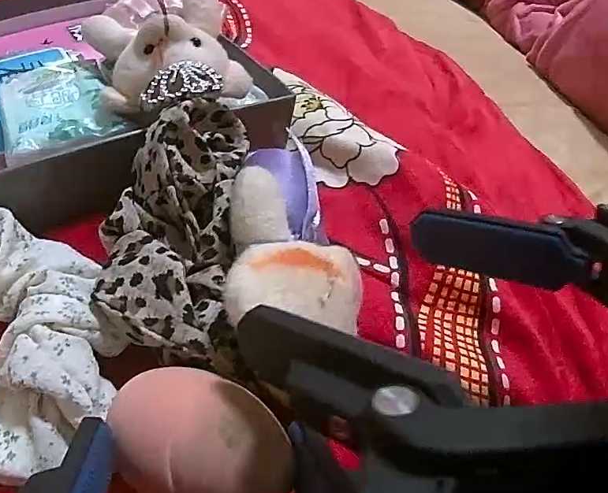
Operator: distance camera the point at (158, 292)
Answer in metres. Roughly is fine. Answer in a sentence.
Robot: The estimated depth of the point at (158, 292) from the camera is 0.13 m.
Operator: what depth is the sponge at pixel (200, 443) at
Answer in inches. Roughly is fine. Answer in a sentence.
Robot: Seen from the camera, the sponge at pixel (200, 443) lies at a depth of 4 in.
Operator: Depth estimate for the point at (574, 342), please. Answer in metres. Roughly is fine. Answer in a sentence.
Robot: Relative to the camera, the point at (574, 342) sits at a depth of 0.22 m.
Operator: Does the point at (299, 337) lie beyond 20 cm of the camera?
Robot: No
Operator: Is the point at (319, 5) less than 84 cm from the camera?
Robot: Yes
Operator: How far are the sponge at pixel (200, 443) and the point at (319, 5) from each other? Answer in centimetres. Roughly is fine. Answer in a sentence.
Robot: The segment joining the sponge at pixel (200, 443) and the point at (319, 5) has a length of 42 cm.
